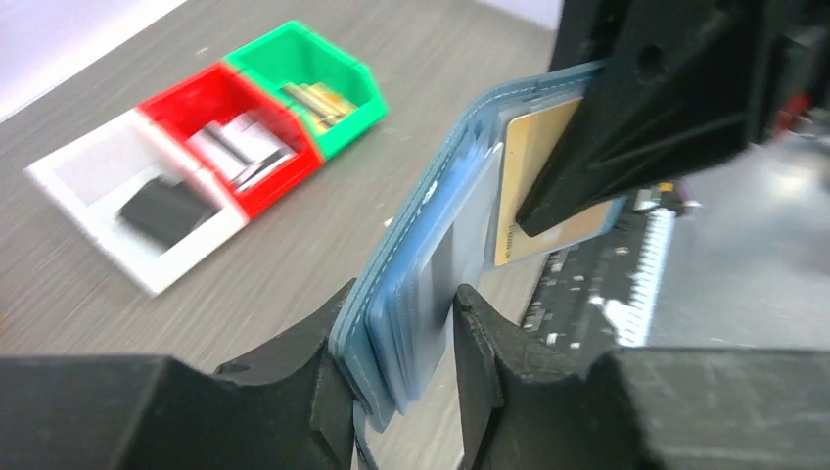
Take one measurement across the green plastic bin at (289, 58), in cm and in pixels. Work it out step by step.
Real span ≈ 18.6 cm
Edges: (266, 34), (364, 130)
Span in pixels = √((364 - 266)² + (130 - 34)²) = 137 px
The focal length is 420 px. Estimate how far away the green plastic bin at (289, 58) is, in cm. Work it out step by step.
Distance from the camera = focal length · real span / span in pixels = 420 · 18.6 / 137 = 57.0 cm
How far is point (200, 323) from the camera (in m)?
0.444
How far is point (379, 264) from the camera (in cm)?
10.1
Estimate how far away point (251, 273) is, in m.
0.478
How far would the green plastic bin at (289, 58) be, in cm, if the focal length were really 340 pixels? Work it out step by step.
Distance from the camera = focal length · real span / span in pixels = 340 · 18.6 / 137 = 46.2 cm
